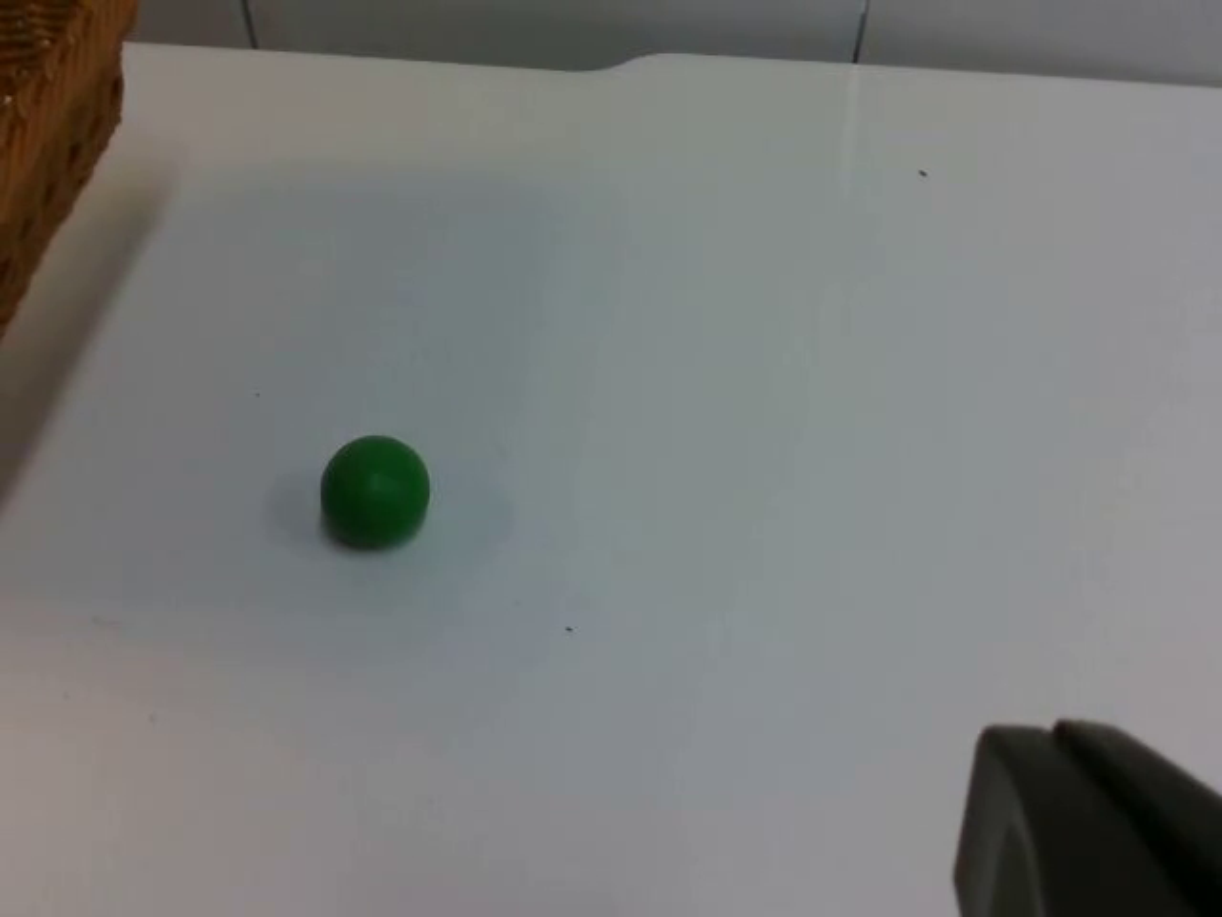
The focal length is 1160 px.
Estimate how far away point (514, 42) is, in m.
0.778
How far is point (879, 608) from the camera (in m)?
0.465
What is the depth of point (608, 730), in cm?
42.6
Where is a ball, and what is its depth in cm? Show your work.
Position in the image: (375, 491)
Endpoints: (375, 436), (375, 549)
Size in pixels = 549 - 436 = 113 px
Real size ≈ 4.5 cm
Distance = focal length · real size / size in pixels = 1160 · 4.5 / 113 = 46.2 cm
